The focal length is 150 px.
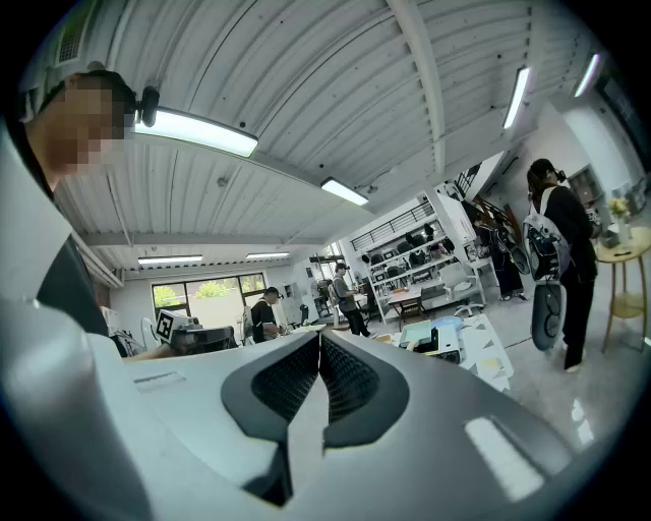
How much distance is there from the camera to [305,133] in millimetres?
1426

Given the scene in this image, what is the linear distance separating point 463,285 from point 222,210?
4.119 metres

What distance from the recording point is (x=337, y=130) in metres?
1.489

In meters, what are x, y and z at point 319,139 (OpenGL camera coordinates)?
(-0.041, 1.391, -1.565)

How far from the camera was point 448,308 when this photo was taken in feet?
8.218

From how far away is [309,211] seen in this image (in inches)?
124.17

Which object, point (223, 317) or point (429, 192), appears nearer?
point (429, 192)

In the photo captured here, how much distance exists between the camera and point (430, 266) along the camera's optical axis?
9.223ft

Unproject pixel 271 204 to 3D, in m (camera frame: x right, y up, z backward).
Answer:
(-0.890, 0.911, -2.475)

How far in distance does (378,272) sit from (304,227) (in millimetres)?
2119

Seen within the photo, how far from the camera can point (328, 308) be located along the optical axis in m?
5.448

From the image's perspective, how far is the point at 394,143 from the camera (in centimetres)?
189.1

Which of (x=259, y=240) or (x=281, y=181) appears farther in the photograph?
(x=259, y=240)

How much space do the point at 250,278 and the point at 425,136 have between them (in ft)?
19.089

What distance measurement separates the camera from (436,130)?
1.517 m

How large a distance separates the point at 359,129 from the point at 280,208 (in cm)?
181.2

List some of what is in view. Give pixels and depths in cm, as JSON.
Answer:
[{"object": "stove", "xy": [446, 342], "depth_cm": 55.9}]
